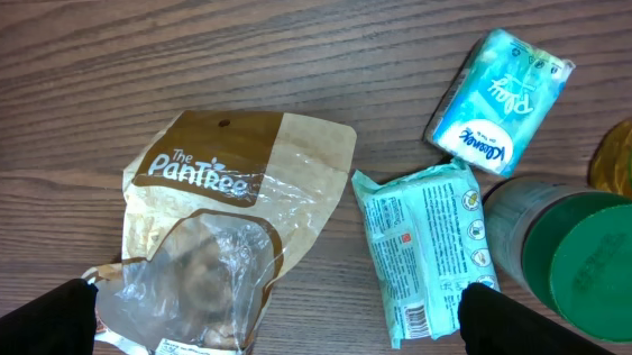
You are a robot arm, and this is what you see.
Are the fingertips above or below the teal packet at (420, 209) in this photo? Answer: below
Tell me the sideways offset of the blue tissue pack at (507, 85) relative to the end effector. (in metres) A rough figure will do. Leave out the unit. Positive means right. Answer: 0.13
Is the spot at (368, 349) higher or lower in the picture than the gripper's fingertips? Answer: lower
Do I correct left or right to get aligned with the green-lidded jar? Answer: right
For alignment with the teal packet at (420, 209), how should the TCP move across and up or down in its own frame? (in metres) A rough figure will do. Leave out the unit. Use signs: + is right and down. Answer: 0.08, 0.04
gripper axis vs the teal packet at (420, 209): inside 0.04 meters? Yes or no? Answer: no
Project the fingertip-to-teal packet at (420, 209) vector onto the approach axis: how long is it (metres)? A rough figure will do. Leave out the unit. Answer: 0.12
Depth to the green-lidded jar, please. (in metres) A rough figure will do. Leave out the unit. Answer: 0.16
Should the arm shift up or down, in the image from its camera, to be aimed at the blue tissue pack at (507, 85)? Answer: up
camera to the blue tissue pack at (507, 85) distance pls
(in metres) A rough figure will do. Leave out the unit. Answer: 0.21
